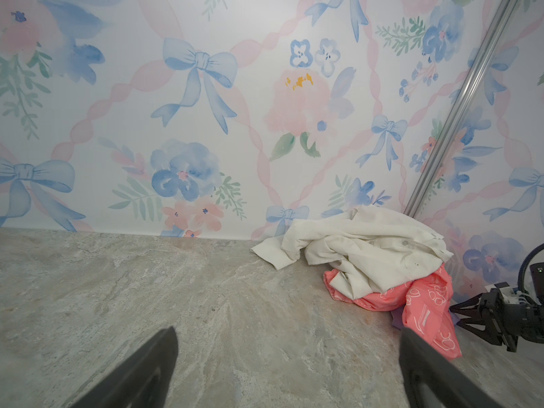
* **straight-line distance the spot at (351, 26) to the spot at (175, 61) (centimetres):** 42
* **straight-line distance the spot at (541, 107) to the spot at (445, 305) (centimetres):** 57
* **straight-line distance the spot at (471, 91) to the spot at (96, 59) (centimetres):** 101
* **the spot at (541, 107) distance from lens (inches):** 22
